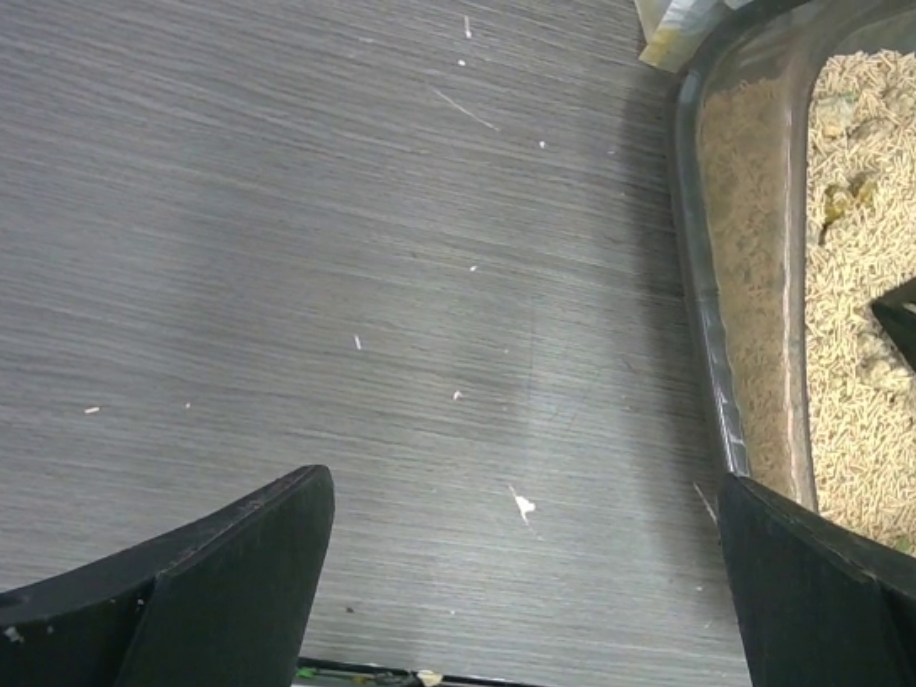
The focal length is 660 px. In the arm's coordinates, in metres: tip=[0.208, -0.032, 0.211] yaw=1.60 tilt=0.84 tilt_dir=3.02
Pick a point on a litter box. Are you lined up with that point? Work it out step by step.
Litter box: pixel (740, 135)
Where the gripper would land, going straight down: (463, 418)
Error right in the picture ~ 0.108 m
Error up in the picture ~ 0.123 m
Picture right, in the arm's axes = (cos(yaw), sin(yaw)) = (cos(1.60), sin(1.60)) = (-0.029, 1.000)
Picture up, in the arm's axes = (-sin(yaw), cos(yaw)) = (-1.000, -0.029)
Move = error right * picture right + error up * picture up = 0.108 * (-0.029, 1.000) + 0.123 * (-1.000, -0.029) = (-0.126, 0.104) m
New position = tip + move = (0.208, -0.032) + (-0.126, 0.104) = (0.082, 0.072) m
Length of the move = sqrt((-0.126)**2 + 0.104**2) = 0.163 m
Lined up (within 0.02 m)? 0.163 >= 0.02, so no
